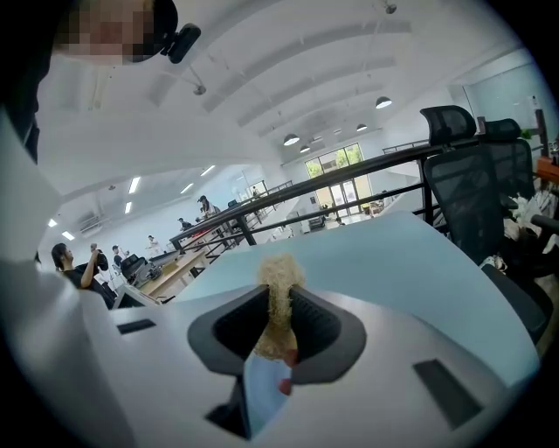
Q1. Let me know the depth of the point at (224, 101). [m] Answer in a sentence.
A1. That's 2.63 meters.

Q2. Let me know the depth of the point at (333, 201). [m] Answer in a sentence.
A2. That's 6.44 meters.

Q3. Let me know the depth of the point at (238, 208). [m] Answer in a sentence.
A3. That's 1.06 meters.

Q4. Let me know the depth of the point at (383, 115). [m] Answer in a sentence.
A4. That's 3.91 meters.

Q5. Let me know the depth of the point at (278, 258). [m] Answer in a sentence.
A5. That's 0.11 meters.

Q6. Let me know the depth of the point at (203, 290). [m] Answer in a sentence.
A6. That's 0.55 meters.

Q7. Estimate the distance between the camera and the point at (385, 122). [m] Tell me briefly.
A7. Around 4.19 meters.

